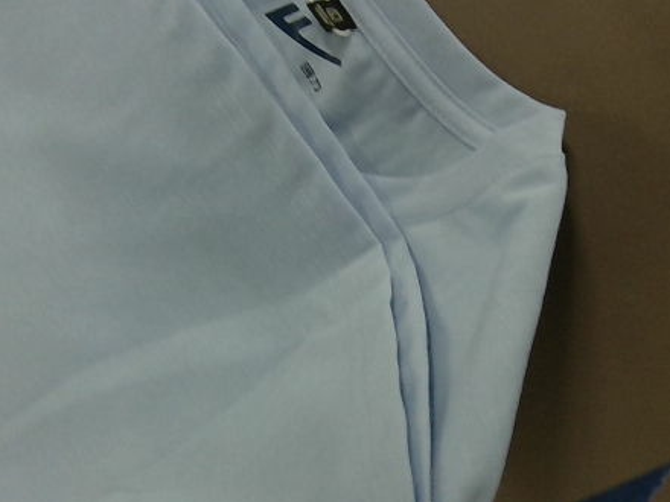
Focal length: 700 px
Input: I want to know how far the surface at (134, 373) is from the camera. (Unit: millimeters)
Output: about 301 mm
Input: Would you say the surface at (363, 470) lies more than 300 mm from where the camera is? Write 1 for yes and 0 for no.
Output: 0
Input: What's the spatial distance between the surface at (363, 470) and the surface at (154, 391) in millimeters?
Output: about 107 mm
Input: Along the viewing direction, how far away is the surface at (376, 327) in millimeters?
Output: about 255 mm
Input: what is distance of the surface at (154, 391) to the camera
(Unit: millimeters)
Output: about 297 mm
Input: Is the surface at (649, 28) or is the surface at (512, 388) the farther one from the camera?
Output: the surface at (649, 28)
